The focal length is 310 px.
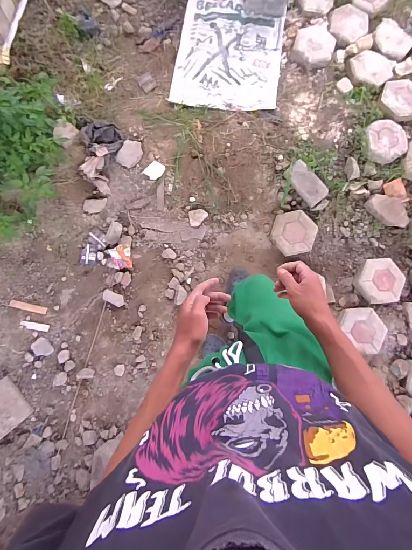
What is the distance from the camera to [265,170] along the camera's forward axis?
4.726 ft

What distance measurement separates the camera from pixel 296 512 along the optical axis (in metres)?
0.21

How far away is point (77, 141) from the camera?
4.582 ft

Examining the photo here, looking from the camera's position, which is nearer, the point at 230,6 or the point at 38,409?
the point at 38,409

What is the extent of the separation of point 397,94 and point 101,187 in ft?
4.80

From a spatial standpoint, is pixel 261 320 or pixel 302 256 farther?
pixel 302 256

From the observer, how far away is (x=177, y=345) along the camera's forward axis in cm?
50.4

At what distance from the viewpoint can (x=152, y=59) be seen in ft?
4.91

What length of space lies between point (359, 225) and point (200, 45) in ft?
3.84

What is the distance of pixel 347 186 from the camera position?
1.42 meters

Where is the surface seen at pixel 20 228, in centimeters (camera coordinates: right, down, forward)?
(-85.0, -21.8, 140.7)

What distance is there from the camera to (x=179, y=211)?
4.898ft

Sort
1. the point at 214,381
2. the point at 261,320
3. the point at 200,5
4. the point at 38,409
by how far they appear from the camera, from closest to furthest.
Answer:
the point at 214,381, the point at 261,320, the point at 38,409, the point at 200,5

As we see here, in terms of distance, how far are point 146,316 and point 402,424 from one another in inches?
46.16

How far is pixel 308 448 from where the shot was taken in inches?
11.54

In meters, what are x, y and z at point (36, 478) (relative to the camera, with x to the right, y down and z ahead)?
(-0.683, 0.814, 1.298)

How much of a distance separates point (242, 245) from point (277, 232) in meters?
0.17

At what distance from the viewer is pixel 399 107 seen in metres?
1.41

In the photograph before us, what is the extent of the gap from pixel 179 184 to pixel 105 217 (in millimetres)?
384

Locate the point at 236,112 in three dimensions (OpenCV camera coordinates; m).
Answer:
(0.149, -0.795, 1.473)

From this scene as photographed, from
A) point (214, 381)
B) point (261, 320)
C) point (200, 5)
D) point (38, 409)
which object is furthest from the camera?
point (200, 5)

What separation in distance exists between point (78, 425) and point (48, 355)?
326 millimetres
